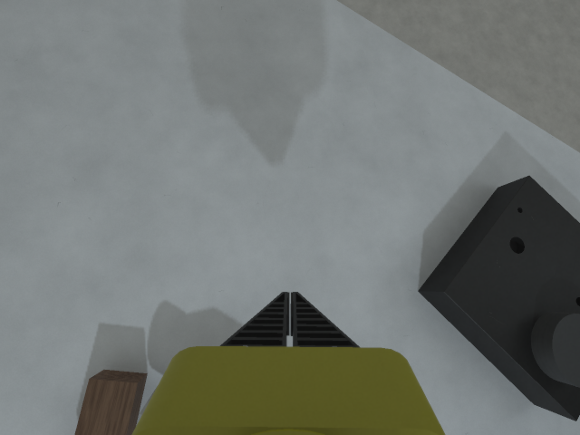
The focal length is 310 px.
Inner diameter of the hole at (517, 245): 14 millimetres
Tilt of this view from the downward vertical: 16°
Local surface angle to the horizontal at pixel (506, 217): 1°
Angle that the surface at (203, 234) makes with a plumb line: 90°
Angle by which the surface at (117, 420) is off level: 0°
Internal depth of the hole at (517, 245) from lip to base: 7 millimetres
